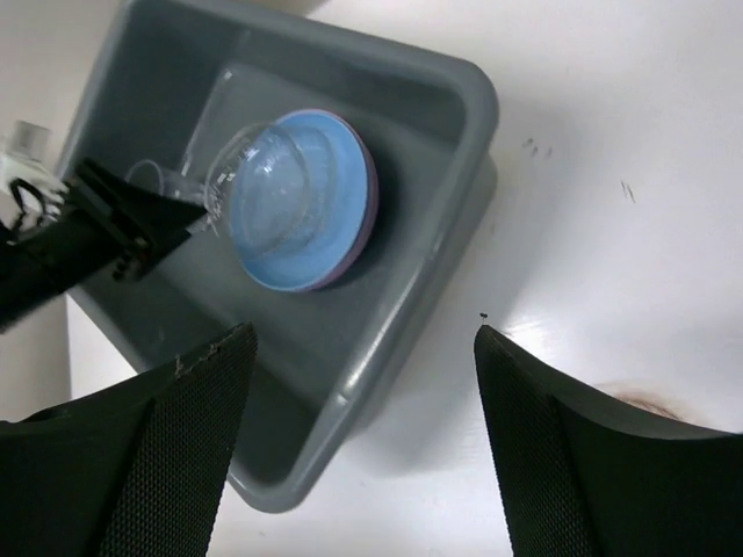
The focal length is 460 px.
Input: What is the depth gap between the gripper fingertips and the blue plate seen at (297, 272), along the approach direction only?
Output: It's 244 mm.
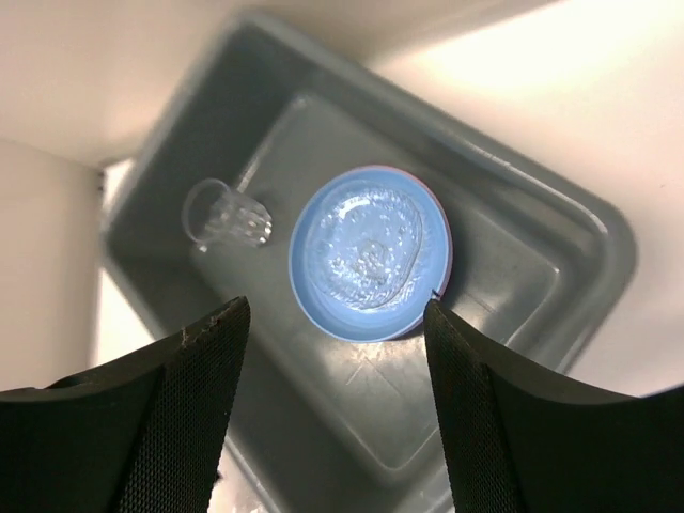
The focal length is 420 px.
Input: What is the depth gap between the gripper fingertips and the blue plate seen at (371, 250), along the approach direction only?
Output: It's 237 mm.
